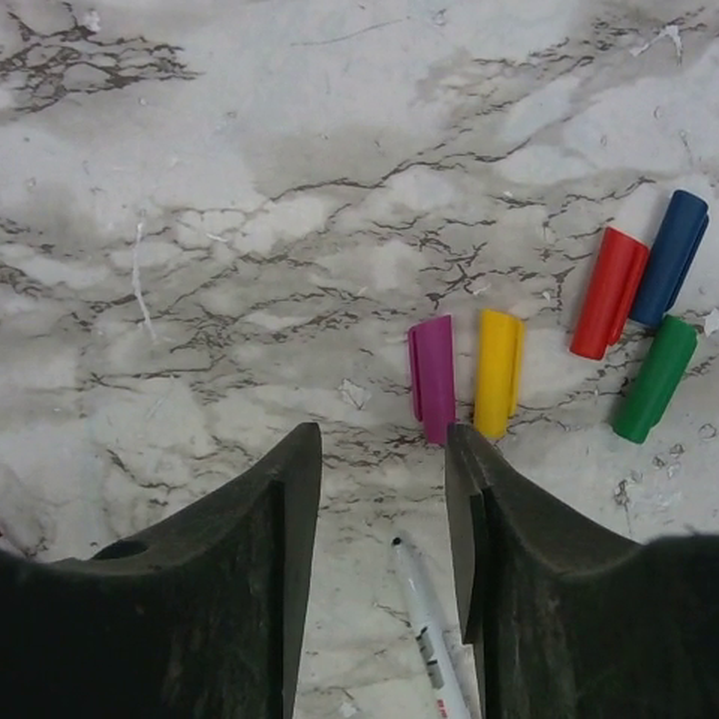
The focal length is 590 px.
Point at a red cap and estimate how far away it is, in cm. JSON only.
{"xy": [610, 292], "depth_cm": 18.3}
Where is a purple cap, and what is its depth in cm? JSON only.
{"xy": [432, 375], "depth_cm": 19.3}
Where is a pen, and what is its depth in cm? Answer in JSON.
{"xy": [430, 629], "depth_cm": 21.4}
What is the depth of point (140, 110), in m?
0.192
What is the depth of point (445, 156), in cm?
18.9
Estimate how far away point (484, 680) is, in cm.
8.5
